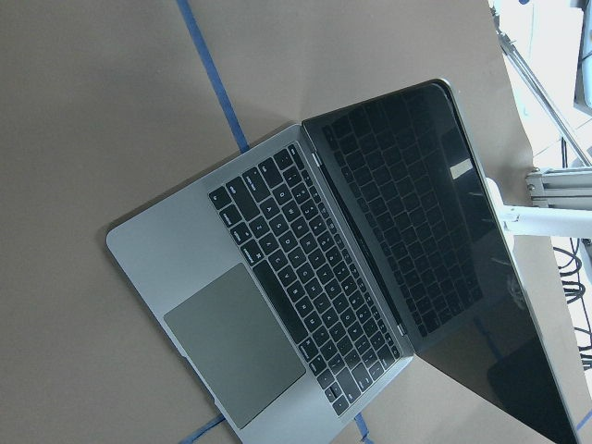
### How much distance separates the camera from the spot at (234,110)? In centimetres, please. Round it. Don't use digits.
forty centimetres

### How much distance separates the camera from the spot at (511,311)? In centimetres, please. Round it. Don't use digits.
thirty centimetres

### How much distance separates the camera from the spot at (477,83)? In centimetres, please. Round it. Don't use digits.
fifty-six centimetres

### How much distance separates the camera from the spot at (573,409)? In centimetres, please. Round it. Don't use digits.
sixty-nine centimetres

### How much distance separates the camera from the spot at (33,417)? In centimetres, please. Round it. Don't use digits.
thirty-three centimetres

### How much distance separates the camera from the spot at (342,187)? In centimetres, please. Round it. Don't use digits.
forty-three centimetres

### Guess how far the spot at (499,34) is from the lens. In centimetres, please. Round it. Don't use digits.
seventy centimetres

